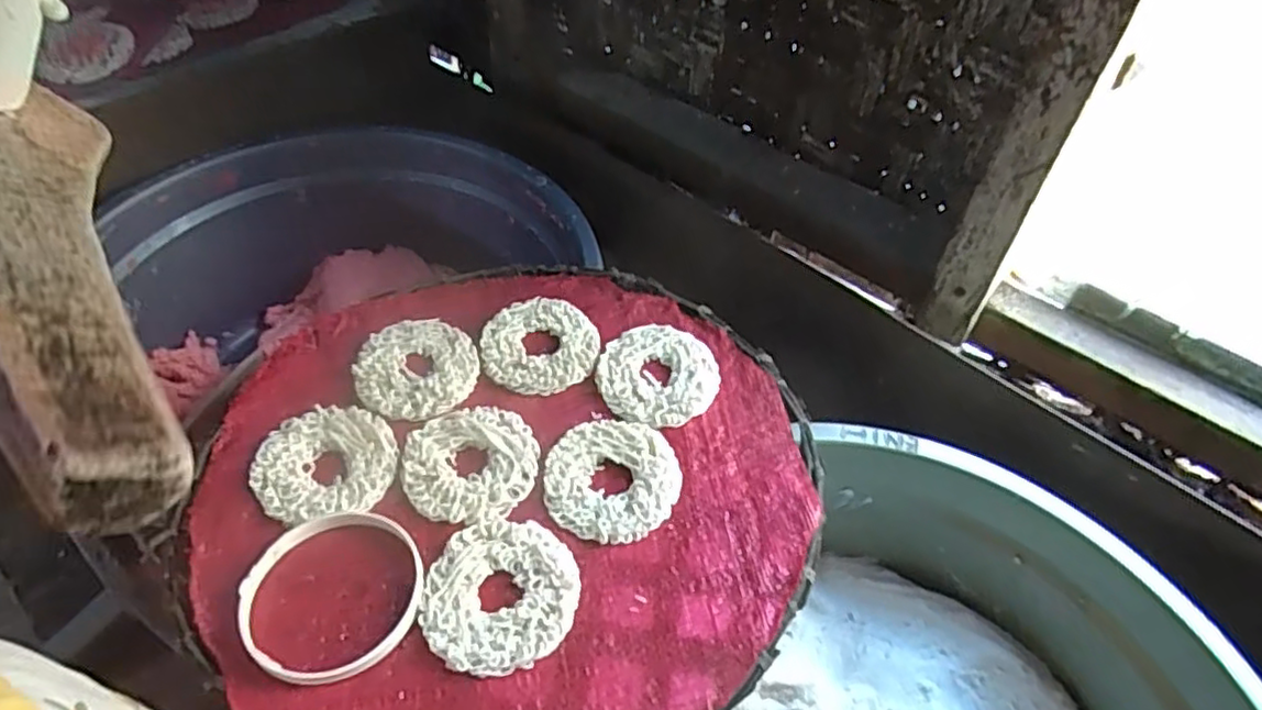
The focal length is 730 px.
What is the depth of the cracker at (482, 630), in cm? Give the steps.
Edges: (422, 598), (579, 598)
Real size ≈ 8.2 cm
Size in pixels = 579 - 422 = 157 px
Distance = focal length · real size / size in pixels = 730 · 8.2 / 157 = 38.1 cm
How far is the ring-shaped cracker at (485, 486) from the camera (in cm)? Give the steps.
Edges: (400, 466), (539, 466)
Real size ≈ 8.2 cm
Size in pixels = 539 - 400 = 139 px
Distance = focal length · real size / size in pixels = 730 · 8.2 / 139 = 43.1 cm
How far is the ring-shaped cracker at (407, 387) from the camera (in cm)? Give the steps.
Edges: (351, 370), (480, 370)
Real size ≈ 8.5 cm
Size in pixels = 480 - 351 = 129 px
Distance = focal length · real size / size in pixels = 730 · 8.5 / 129 = 48.1 cm
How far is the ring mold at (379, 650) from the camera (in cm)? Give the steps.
Edges: (237, 599), (422, 599)
Real size ≈ 9.5 cm
Size in pixels = 422 - 237 = 185 px
Distance = focal length · real size / size in pixels = 730 · 9.5 / 185 = 37.5 cm
